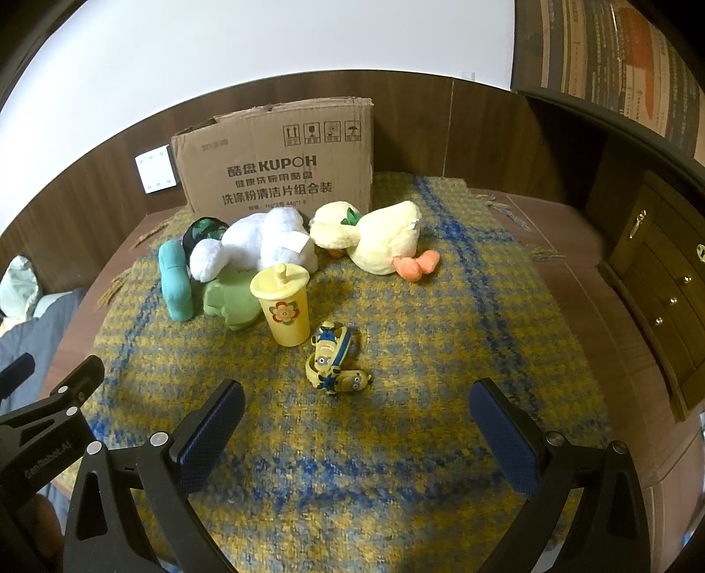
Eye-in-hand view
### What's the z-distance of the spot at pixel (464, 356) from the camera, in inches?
7.9

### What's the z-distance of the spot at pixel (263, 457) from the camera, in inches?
5.9

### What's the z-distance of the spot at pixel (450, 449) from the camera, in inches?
6.0

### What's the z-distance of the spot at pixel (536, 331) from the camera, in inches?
8.4

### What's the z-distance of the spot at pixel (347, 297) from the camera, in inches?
9.8

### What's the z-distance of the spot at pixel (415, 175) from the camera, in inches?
17.5

